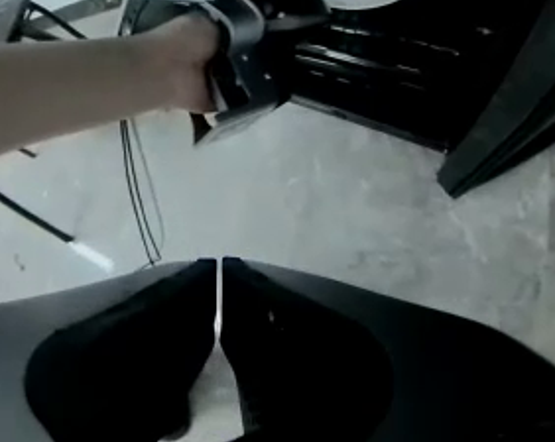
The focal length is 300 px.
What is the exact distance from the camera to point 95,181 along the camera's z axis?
0.666 m

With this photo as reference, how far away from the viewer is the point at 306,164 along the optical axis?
20.67 inches

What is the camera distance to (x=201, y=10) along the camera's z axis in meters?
0.166

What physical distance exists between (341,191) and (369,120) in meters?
0.124

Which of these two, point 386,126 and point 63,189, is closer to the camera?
point 386,126

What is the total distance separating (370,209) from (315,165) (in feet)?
0.383

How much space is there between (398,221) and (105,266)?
0.593 m

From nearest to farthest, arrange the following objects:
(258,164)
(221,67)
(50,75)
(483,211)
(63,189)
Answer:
(50,75), (221,67), (483,211), (258,164), (63,189)

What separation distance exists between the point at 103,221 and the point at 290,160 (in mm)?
459

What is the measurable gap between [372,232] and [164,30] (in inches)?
16.62

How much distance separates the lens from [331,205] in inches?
19.96

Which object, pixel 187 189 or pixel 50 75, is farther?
pixel 187 189

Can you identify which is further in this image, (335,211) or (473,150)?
(335,211)

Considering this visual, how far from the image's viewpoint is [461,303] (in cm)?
44.7

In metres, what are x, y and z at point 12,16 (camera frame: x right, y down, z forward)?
(-0.434, -0.305, 0.286)

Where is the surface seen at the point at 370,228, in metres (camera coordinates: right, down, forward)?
(0.147, 0.016, 0.488)

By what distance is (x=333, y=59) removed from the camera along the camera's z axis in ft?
1.346

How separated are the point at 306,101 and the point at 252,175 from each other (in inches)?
6.60

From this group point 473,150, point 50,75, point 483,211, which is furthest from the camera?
point 483,211

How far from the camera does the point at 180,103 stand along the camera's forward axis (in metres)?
0.186

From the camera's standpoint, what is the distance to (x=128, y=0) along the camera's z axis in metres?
0.143

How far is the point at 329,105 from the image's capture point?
48.0cm

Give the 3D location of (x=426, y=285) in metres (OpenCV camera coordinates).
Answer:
(0.223, 0.105, 0.461)
